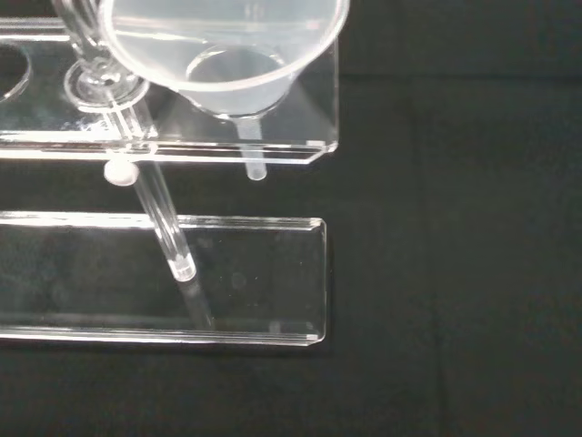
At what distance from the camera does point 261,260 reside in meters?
0.395

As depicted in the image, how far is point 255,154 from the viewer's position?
0.218 metres

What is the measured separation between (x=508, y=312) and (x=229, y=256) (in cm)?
19.5

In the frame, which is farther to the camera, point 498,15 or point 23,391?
point 498,15

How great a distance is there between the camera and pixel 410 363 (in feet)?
1.167

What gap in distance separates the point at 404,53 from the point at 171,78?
0.368m

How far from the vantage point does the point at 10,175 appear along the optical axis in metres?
0.441

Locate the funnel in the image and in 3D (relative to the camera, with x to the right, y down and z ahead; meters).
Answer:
(228, 46), at (-0.028, -0.074, 0.238)

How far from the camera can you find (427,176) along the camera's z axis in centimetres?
43.9

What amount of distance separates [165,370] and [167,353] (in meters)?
0.011

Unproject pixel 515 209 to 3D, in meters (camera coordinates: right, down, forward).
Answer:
(0.166, -0.007, 0.421)

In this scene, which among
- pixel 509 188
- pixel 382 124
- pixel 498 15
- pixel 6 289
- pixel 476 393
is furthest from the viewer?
pixel 498 15

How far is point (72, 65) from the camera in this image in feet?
0.790

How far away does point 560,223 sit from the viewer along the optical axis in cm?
41.4

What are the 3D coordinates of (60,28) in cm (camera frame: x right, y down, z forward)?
(-10.4, -8.5, 25.0)

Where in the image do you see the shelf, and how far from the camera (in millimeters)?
(309,119), 220 millimeters

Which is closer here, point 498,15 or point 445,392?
point 445,392

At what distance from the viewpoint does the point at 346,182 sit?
0.436 m

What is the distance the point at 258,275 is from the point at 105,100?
0.622 feet
